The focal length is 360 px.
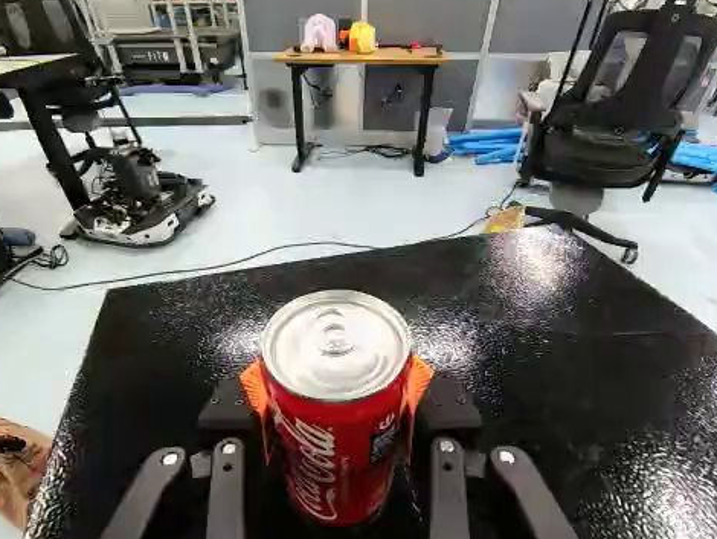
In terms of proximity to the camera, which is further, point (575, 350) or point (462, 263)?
point (462, 263)

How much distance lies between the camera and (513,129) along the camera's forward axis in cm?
292.2

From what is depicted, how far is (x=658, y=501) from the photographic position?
7.32 inches

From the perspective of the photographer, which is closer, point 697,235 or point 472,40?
point 697,235

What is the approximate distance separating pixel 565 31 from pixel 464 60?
0.660 m

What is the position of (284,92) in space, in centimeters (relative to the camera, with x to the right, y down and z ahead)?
(-58.0, -137.1, 291.9)

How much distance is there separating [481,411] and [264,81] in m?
3.160

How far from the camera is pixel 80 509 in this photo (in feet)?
0.562

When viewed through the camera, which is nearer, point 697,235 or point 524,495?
point 524,495

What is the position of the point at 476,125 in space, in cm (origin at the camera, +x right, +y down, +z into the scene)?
(91.8, -110.9, 300.1)

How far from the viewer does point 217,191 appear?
7.780ft

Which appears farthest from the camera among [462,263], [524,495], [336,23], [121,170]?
[336,23]

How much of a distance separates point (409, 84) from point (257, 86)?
116.6 centimetres

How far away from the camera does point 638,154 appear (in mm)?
1581

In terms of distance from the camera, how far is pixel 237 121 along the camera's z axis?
3.717 metres

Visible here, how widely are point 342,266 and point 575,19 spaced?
10.292ft

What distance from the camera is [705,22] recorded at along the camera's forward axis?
4.083ft

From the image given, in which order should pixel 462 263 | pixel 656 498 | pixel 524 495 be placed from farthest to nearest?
pixel 462 263 → pixel 656 498 → pixel 524 495

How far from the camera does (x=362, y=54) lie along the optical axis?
2349mm

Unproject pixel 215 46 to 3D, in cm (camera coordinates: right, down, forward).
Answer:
(-179.9, -279.2, 468.1)

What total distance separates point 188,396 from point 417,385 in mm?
162

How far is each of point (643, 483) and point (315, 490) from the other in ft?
0.584

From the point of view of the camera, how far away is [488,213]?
2.211 m
